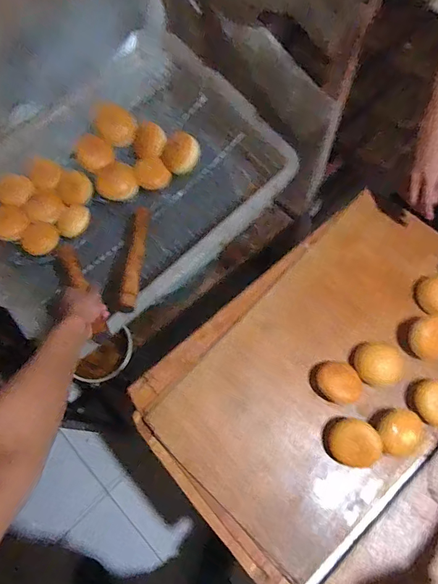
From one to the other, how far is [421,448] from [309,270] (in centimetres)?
40.2

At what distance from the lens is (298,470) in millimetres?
691

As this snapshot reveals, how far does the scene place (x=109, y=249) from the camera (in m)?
0.89

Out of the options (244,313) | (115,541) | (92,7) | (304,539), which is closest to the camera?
(304,539)

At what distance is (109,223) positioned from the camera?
34.78 inches

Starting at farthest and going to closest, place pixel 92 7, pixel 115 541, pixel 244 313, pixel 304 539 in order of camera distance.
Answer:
pixel 115 541
pixel 92 7
pixel 244 313
pixel 304 539

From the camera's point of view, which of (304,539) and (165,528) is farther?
(165,528)

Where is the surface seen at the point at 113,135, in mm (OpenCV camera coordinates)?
(-239, -350, 898)

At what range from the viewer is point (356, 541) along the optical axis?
67.1 cm

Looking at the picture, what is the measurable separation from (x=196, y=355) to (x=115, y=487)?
912 mm

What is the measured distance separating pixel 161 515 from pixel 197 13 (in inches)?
61.10

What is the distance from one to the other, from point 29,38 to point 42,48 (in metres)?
0.03

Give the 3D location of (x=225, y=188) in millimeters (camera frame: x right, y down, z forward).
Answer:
(13, -244, 953)

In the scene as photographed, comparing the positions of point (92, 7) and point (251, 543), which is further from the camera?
point (92, 7)

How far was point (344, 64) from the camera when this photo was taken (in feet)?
2.72

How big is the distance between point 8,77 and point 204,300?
29.29 inches

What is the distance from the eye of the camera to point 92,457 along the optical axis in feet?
4.58

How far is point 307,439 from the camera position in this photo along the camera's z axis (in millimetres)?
712

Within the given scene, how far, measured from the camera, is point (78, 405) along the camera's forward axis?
4.627 ft

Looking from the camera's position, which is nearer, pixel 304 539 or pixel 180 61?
pixel 304 539

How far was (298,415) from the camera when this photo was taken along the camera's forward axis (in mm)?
733

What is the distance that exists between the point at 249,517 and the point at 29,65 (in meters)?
1.09

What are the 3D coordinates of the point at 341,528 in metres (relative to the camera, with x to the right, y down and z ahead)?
(0.214, 0.417, 0.660)
